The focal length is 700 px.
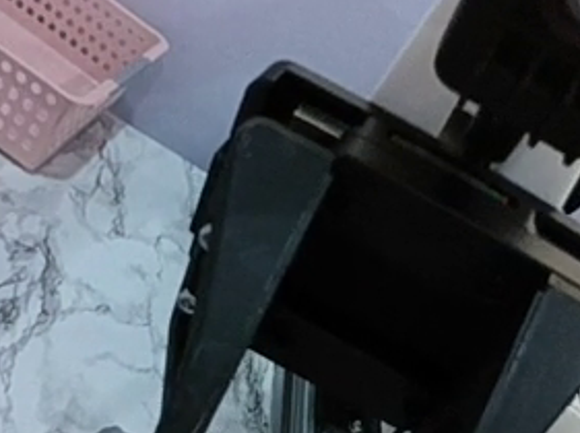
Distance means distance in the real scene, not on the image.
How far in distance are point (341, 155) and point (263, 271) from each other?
0.031 metres

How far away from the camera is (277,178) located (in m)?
0.134

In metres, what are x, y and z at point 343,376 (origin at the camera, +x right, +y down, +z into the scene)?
(0.013, 0.041, 0.175)

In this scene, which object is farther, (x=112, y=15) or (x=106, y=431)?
(x=112, y=15)

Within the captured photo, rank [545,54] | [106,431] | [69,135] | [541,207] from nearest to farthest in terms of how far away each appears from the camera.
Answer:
[545,54], [541,207], [106,431], [69,135]

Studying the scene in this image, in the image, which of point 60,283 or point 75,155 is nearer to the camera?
point 60,283

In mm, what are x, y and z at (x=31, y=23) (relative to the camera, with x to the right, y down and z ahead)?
(-267, -202, 682)

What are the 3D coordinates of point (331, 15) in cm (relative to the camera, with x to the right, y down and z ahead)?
(3.9, -20.2, 68.7)

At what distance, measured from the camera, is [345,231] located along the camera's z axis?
0.495 ft

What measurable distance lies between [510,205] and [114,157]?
53.1cm

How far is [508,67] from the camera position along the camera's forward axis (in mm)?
117

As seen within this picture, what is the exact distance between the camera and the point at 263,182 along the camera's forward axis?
0.436 ft

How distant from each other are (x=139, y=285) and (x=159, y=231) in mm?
75

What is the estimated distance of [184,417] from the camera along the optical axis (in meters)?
0.113

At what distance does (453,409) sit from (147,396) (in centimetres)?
35.4

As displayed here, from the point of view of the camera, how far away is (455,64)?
125 millimetres

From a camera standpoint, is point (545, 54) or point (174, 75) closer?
point (545, 54)

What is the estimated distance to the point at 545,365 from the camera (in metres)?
0.125

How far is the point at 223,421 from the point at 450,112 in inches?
14.52

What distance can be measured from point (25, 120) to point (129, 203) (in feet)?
0.406

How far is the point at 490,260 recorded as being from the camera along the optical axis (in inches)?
5.59

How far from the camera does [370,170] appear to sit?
0.141 meters

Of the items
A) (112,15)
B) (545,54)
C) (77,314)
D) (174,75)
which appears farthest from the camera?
(174,75)
